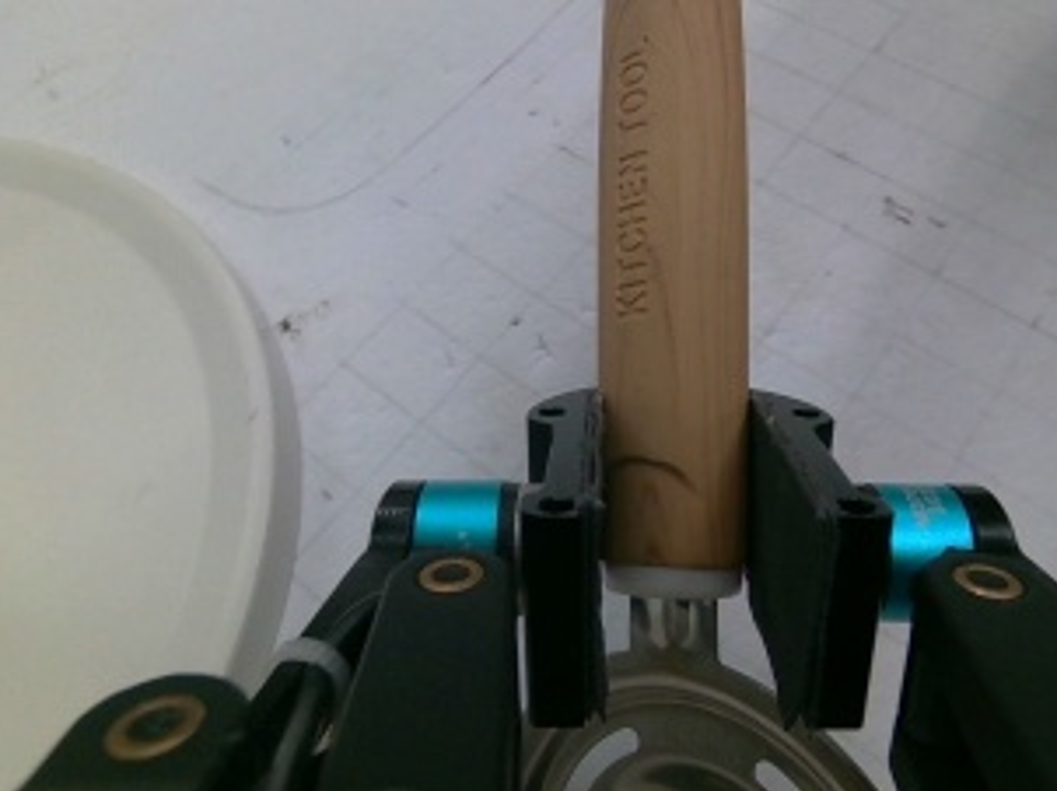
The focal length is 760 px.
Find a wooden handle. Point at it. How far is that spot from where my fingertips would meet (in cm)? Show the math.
Where the fingertips would meet: at (663, 468), depth ≈ 11.4 cm
Wooden handle: at (673, 124), depth ≈ 9.7 cm
Forward = object depth - fingertip depth = 9.7 - 11.4 = -1.7 cm
Right of the fingertips ≈ 0.0 cm
Down from the fingertips ≈ -4.5 cm
Total distance = sqrt(forward^2 + right^2 + down^2) = sqrt((-1.7)^2 + 0.0^2 + (-4.5)^2) = 4.8 cm
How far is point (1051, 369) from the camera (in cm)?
16.4
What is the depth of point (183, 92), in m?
0.21
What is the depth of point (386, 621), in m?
0.06
